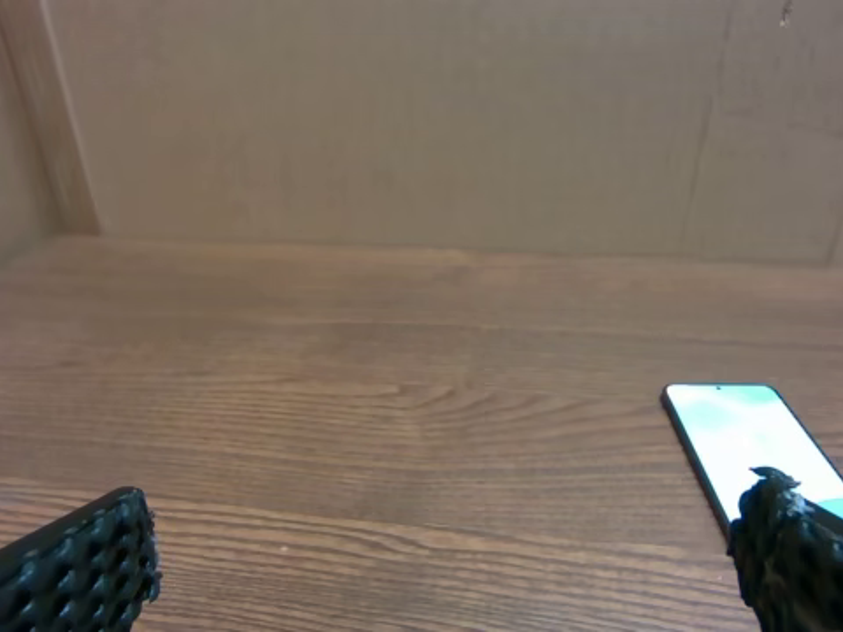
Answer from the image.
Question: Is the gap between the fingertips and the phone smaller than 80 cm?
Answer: yep

